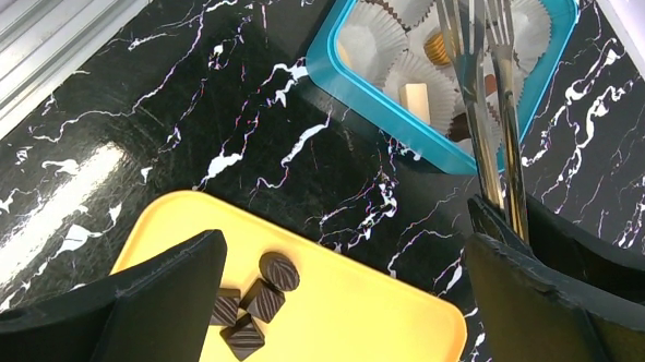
Question: Find the left/right offset of the white chocolate located at (413, 94) relative to the tips of the gripper. Measure in centimetres. No need to be exact.
Answer: Right by 5 centimeters

Question: I need the distance from the fingertips to the tray located at (353, 335). Measure in centimetres. No need to be exact.
Answer: 24 centimeters

Question: How far ahead of the fingertips is the white chocolate located at (413, 94), measured along the gripper's pointing direction, in centimetres? No need to be exact.
Answer: 22 centimeters

